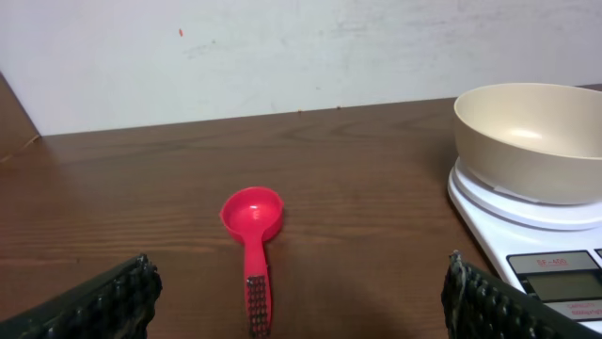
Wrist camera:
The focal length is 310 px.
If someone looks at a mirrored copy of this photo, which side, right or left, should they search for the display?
Left
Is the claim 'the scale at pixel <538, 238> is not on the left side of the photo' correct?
Yes
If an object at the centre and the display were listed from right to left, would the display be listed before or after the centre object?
Before
